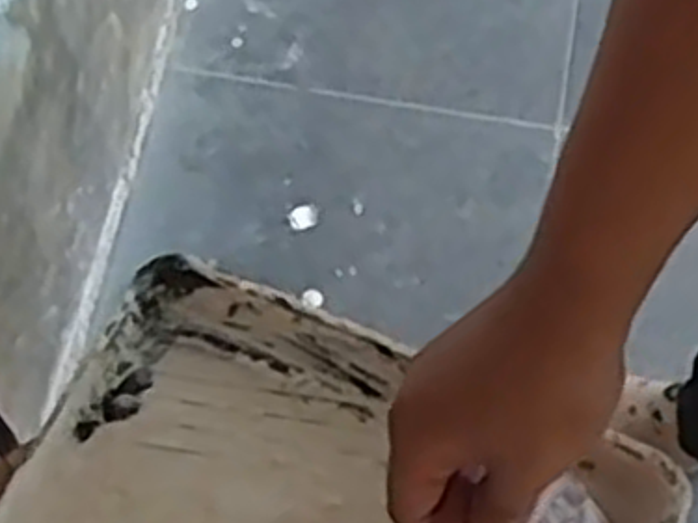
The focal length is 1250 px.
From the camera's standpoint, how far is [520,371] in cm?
45.3

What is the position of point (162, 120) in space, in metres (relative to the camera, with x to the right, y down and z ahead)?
(-0.178, -0.134, 1.194)

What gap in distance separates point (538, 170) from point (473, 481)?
702 millimetres

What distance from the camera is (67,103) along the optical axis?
98.1cm

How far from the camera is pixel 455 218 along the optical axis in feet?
3.793

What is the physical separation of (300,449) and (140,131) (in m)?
0.667

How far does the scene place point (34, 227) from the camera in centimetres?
95.0

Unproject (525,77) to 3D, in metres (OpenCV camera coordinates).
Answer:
(0.170, -0.176, 1.224)

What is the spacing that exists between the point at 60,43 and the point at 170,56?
10.87 inches

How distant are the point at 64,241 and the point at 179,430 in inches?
18.93

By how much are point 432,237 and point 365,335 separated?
1.867 ft

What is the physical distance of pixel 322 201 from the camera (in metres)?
1.161

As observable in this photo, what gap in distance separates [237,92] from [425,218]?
0.223 m

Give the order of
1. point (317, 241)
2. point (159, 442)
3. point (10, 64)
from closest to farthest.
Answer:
point (159, 442) < point (10, 64) < point (317, 241)

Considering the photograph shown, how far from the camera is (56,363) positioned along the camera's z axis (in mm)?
1060

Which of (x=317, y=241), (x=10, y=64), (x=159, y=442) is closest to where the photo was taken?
(x=159, y=442)

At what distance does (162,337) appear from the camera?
598 millimetres

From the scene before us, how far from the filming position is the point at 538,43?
1.247 metres

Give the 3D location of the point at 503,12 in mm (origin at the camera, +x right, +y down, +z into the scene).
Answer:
(154, -248, 1275)

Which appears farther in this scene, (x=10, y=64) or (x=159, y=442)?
(x=10, y=64)

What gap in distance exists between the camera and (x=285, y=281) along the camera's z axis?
113.6 centimetres

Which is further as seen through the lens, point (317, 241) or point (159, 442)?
point (317, 241)

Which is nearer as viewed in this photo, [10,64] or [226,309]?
[226,309]
